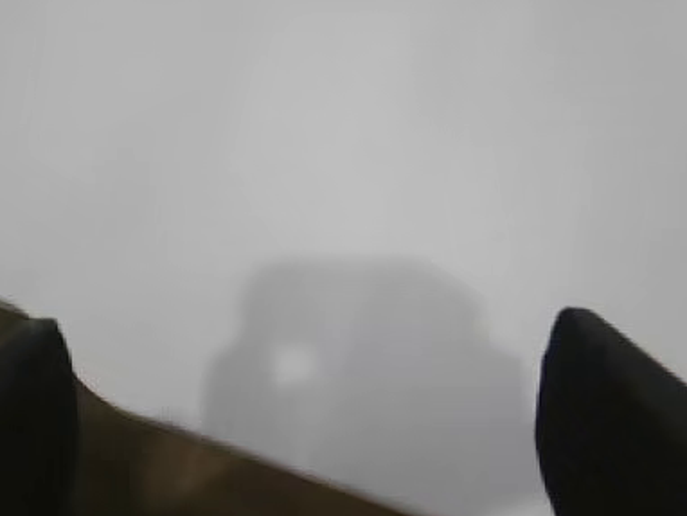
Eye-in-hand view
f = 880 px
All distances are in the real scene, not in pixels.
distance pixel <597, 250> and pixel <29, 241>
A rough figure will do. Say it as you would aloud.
twenty-two centimetres
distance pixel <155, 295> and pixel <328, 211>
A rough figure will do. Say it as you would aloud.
seven centimetres
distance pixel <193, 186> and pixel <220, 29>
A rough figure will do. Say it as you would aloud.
seven centimetres
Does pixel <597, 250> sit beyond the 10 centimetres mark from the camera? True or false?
true
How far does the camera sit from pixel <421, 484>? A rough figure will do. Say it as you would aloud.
thirty-one centimetres
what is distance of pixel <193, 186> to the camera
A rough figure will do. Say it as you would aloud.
thirty-four centimetres
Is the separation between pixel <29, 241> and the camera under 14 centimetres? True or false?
false
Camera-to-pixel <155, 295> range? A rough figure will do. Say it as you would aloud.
thirty-three centimetres
